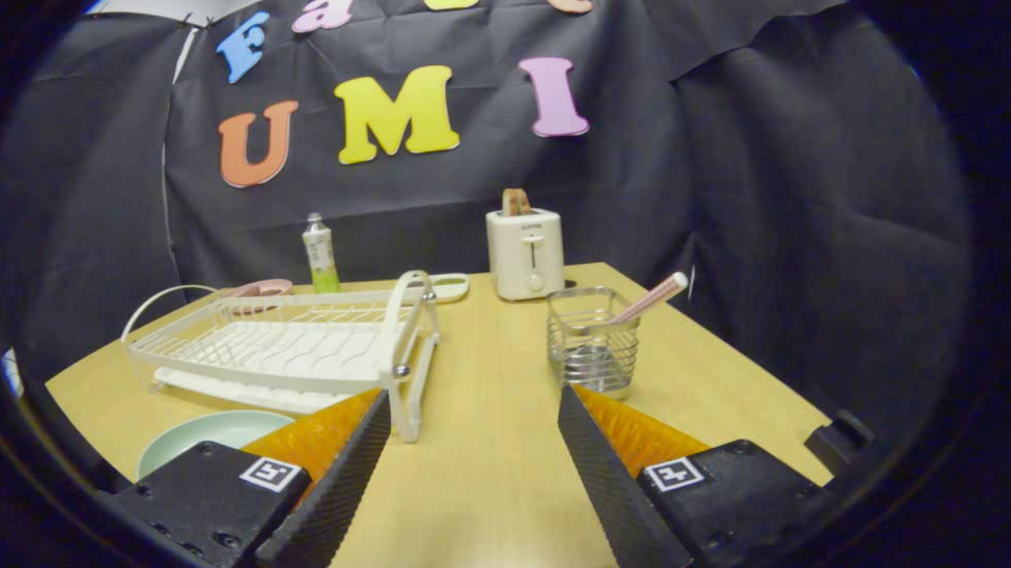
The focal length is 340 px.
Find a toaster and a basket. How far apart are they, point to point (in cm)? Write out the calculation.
Toaster: at (525, 253), depth ≈ 57.9 cm
Basket: at (593, 341), depth ≈ 27.1 cm
Gap across the image ≈ 9.9 cm
Depth gap = 57.9 - 27.1 = 30.8 cm
Total distance = √(gap across the image² + depth gap²) = √(9.9² + 30.8²) = 32.4 cm
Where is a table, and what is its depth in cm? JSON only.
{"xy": [482, 493], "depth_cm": 17.9}
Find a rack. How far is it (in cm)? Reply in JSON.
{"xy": [274, 353], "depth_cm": 39.9}
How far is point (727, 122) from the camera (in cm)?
59.5
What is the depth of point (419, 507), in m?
0.163
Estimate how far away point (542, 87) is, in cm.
82.3
